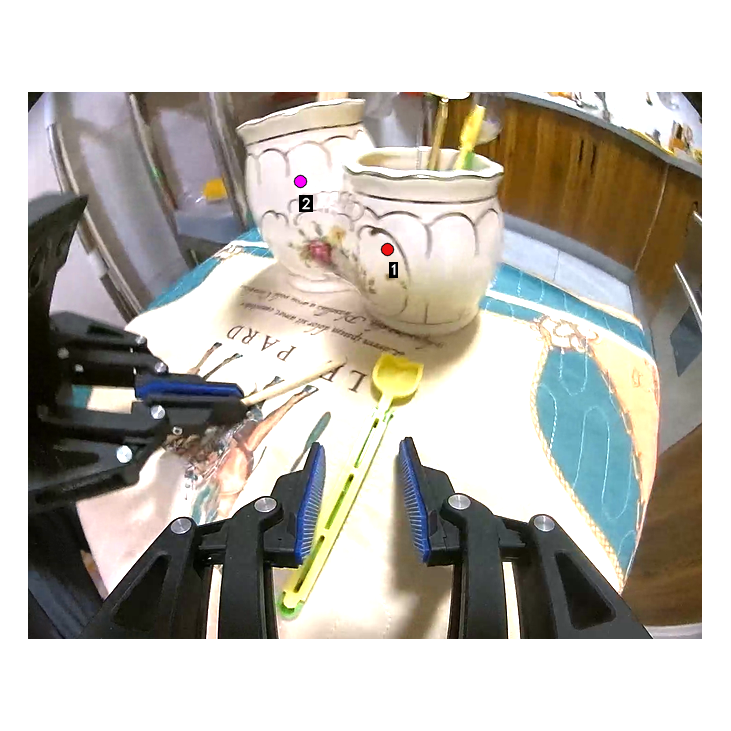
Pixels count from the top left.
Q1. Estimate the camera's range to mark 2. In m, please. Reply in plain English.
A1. Roughly 0.133 m from the viewpoint.

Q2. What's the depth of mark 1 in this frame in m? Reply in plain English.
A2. 0.124 m, roughly.

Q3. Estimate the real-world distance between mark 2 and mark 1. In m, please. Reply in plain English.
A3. Around 0.068 m.

